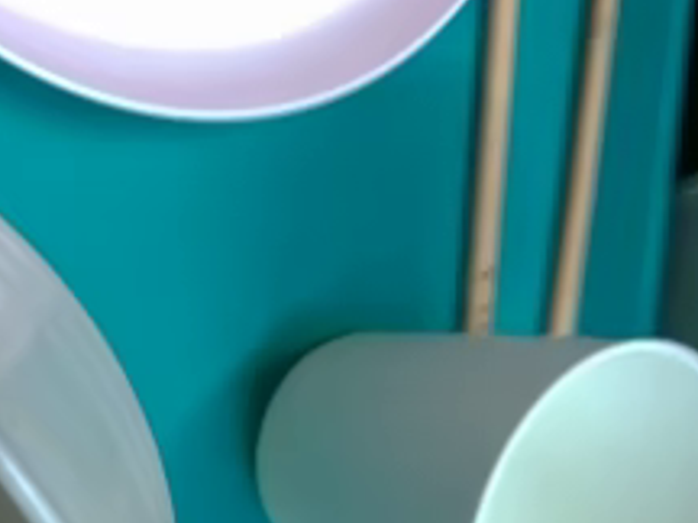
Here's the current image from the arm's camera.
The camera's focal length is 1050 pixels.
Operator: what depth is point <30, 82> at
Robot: 8.4 in
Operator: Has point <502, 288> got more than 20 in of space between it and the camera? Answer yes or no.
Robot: no
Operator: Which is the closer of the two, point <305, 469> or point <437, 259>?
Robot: point <305, 469>
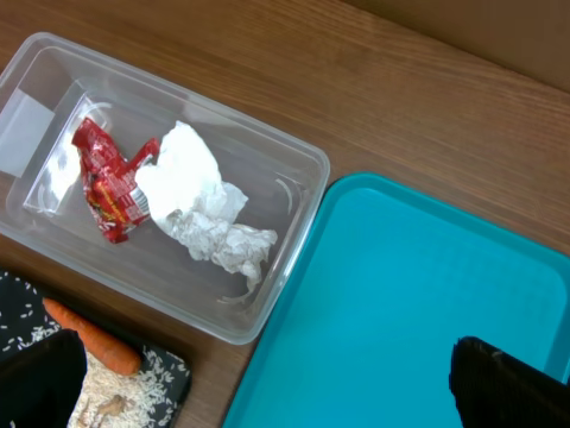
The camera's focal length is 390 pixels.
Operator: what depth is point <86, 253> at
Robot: 16.8 in
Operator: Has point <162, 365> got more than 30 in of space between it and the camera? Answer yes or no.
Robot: no
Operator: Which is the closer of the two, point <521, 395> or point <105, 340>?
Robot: point <521, 395>
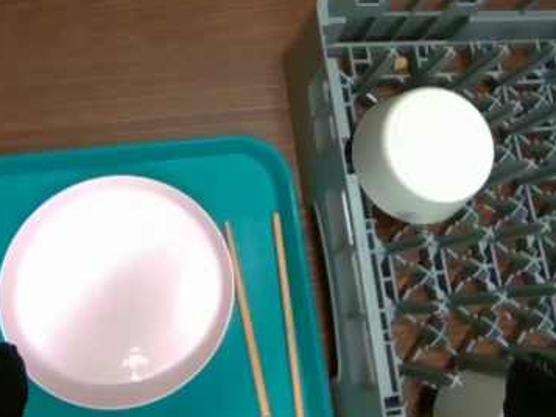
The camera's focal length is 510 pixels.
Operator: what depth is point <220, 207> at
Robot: 18.0 in
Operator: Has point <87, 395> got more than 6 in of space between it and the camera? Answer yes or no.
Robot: yes
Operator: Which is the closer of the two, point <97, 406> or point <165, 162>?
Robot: point <97, 406>
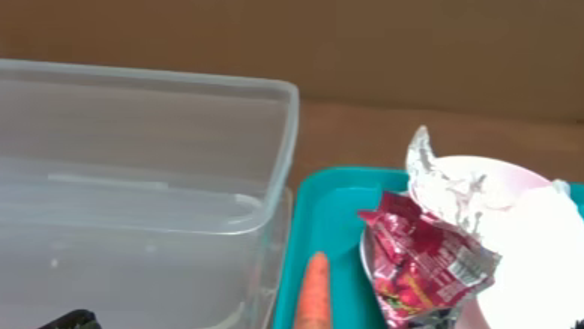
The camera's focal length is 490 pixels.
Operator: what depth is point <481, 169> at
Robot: 14.9 in
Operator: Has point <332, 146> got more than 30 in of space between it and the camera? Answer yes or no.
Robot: no
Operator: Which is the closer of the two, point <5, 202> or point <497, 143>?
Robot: point <5, 202>
